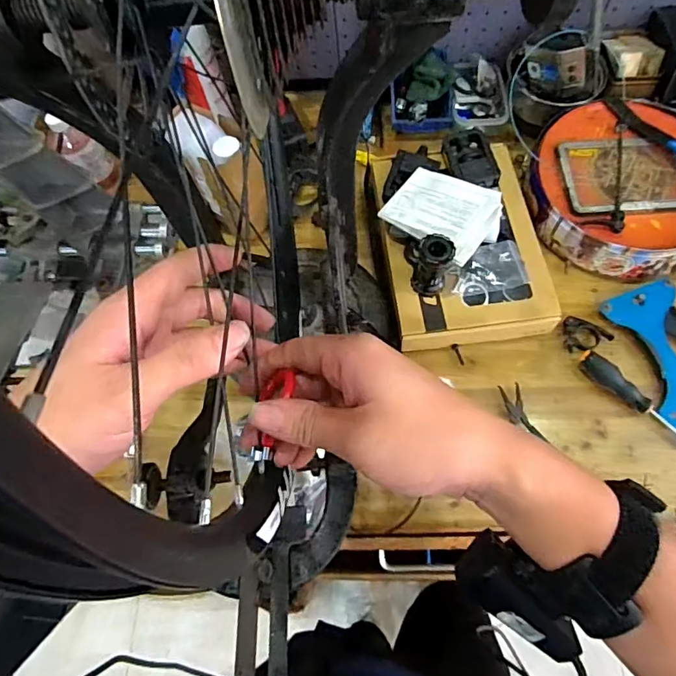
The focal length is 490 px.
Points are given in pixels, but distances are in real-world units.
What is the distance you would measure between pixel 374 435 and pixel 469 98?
0.814 metres

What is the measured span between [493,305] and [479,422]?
0.473 metres

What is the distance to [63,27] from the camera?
0.209m

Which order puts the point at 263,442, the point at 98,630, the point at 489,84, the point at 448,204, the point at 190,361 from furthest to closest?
the point at 98,630
the point at 489,84
the point at 448,204
the point at 263,442
the point at 190,361

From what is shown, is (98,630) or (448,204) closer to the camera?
(448,204)

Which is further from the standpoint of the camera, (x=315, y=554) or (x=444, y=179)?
(x=444, y=179)

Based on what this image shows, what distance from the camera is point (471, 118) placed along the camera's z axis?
841mm

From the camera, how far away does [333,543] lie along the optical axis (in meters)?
0.304

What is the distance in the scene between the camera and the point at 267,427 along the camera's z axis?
252 mm

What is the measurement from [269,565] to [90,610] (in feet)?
4.371

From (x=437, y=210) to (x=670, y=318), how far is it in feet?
1.246

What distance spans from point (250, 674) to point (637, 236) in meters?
0.691

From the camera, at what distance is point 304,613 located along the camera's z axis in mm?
1249

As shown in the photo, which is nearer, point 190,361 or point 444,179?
point 190,361

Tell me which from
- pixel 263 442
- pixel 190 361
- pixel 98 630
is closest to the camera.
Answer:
pixel 190 361

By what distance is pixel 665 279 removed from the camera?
0.698 metres

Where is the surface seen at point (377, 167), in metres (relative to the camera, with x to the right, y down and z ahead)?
(0.066, -0.276, 0.765)

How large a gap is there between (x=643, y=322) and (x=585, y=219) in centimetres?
16.7

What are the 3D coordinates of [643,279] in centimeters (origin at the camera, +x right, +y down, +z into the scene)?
(46.6, -9.0, 71.6)

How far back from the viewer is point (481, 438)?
0.229m

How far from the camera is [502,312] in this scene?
0.670 metres

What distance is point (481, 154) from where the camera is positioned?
0.729 m

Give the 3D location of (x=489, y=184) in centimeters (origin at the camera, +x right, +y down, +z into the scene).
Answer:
(23.4, -23.7, 72.3)
